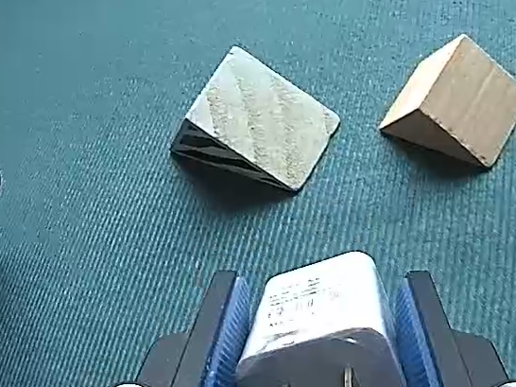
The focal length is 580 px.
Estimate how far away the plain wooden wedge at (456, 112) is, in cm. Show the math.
Real size ≈ 3.2 cm
Edge pixels: (432, 151), (491, 57)
Size in pixels = √((491 − 432)² + (151 − 57)²) = 111 px
Depth = focal length × real size / size in pixels = 580 × 3.2 / 111 = 16.7 cm
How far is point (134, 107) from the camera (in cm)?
22.5
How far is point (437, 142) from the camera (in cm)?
16.3
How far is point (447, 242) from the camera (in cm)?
15.0
